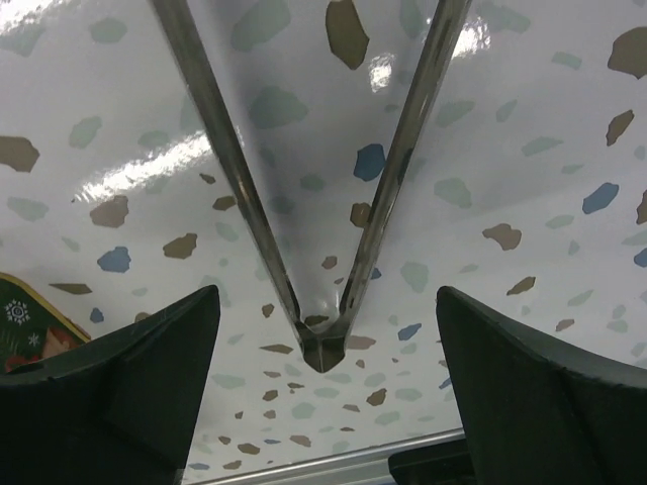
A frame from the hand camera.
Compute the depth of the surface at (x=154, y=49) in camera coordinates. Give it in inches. Around 5.0 in.
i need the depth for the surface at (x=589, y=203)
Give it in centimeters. Around 16.8 cm.
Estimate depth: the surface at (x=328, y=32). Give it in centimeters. Around 12.5 cm.
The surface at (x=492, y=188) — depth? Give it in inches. Around 6.4 in.
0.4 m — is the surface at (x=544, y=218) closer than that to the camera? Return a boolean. True
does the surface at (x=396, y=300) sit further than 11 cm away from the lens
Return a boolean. True
